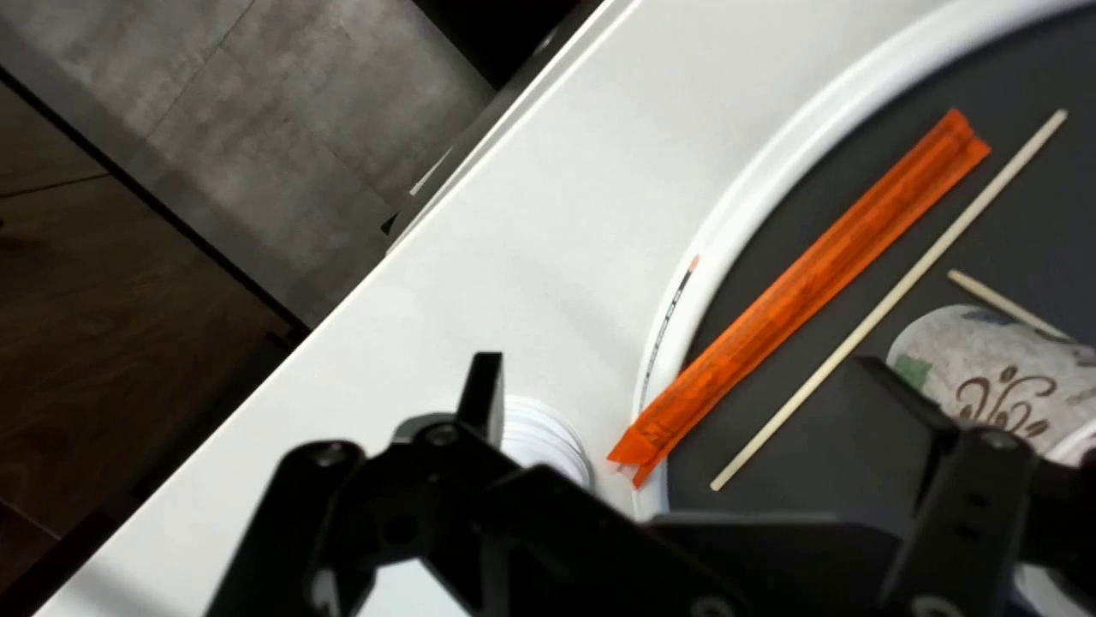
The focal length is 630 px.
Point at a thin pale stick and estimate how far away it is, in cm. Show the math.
Location: (890, 302)
Endpoints: (714, 490), (1065, 111)
Size in the image = √((1065 - 714)² + (490 - 111)²) = 517 px
True size ≈ 22.2 cm
Distance from the camera = focal length × true size / size in the image = 630 × 22.2 / 517 = 27.1 cm
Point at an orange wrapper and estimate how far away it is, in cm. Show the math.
Location: (806, 292)
Endpoints: (621, 469), (972, 129)
Size in the image = √((972 - 621)² + (469 - 129)²) = 489 px
True size ≈ 21.1 cm
Distance from the camera = focal length × true size / size in the image = 630 × 21.1 / 489 = 27.2 cm
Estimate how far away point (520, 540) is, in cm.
8.7
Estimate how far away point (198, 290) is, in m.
1.064
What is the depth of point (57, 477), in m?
0.649
